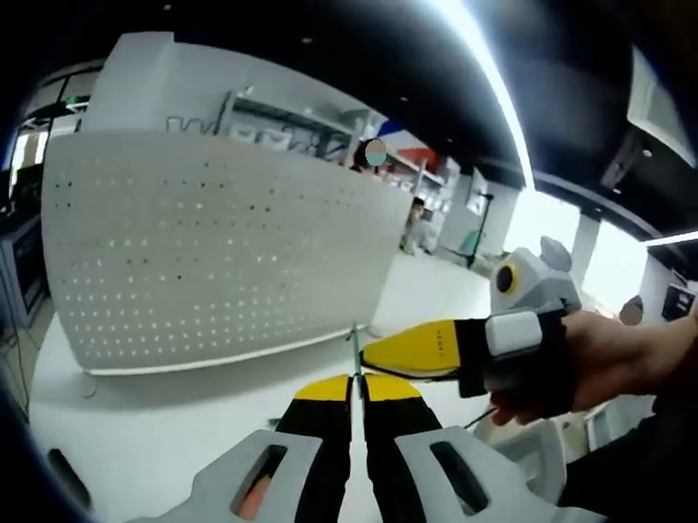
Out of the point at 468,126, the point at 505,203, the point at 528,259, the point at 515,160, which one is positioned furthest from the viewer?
the point at 505,203

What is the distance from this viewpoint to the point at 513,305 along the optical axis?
5.80 inches

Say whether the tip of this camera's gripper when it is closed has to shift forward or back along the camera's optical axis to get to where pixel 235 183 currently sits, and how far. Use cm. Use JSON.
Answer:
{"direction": "forward", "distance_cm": 14.1}

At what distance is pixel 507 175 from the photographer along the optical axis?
13.367 feet

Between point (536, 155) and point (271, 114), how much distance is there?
4270 millimetres

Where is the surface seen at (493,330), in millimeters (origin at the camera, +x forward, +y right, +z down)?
(97, 70, 32)

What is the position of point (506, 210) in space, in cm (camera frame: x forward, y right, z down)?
(422.6, 343.0, -123.8)

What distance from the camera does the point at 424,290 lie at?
1.032 metres

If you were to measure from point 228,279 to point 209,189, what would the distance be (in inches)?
5.39

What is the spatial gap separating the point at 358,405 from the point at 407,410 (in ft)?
1.135

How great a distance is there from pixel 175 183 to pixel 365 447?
0.450 metres

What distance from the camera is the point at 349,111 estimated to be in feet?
8.877

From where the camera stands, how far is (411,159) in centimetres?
395.7

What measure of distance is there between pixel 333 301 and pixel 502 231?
5072 mm

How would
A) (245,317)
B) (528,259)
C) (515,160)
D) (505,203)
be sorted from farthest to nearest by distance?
(505,203)
(515,160)
(245,317)
(528,259)

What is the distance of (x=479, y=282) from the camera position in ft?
4.904

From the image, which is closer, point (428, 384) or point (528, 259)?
point (528, 259)

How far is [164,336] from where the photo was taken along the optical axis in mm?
261

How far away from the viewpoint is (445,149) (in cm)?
423.0

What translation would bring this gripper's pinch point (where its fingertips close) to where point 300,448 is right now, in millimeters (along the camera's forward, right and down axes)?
(-75, -12, 1)

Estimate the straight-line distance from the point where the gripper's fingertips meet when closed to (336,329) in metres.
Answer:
0.427

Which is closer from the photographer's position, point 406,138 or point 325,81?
point 325,81

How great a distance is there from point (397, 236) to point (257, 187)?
0.358 metres

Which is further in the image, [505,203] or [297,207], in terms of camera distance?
[505,203]

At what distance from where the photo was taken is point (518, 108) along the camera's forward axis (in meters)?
1.888

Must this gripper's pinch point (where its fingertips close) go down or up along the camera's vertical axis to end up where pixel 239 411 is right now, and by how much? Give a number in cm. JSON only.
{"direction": "down", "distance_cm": 17.2}

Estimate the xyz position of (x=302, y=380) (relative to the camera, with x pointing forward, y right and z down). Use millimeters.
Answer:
(383, -91, 210)
